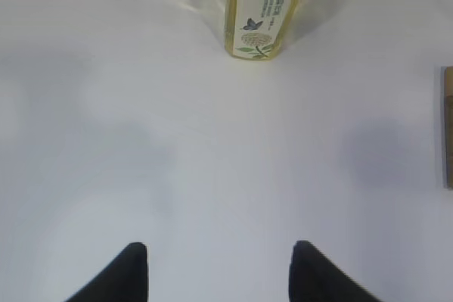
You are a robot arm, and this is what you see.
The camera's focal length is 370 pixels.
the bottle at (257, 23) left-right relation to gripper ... right
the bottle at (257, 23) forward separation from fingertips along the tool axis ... 9.9 inches
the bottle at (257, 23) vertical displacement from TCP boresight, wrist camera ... up: 3.0 inches
